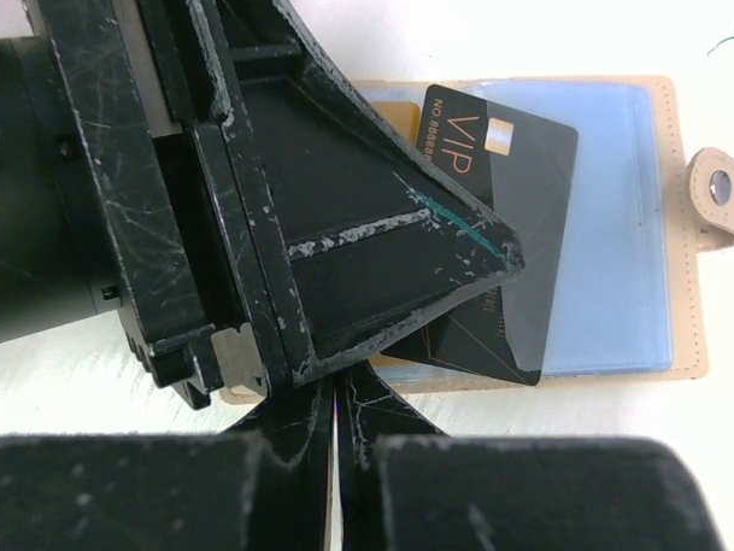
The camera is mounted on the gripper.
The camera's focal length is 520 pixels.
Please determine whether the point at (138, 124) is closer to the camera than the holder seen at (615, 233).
yep
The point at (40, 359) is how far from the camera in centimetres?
approximately 16.0 centimeters
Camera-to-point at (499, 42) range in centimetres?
approximately 18.5 centimeters
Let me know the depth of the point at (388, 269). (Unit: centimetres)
approximately 12.0 centimeters
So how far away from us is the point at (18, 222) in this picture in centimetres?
approximately 8.2 centimeters
